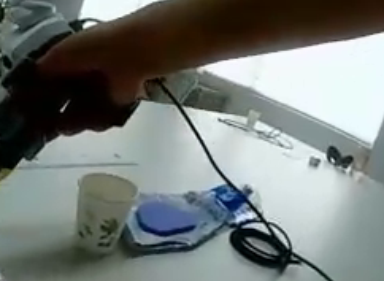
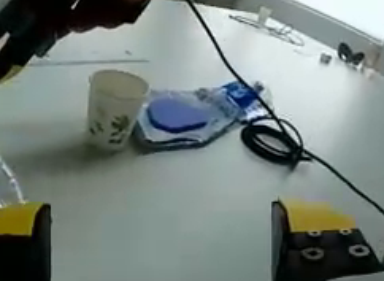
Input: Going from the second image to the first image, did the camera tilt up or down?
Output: Up
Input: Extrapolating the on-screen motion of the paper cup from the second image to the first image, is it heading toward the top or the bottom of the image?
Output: The bottom
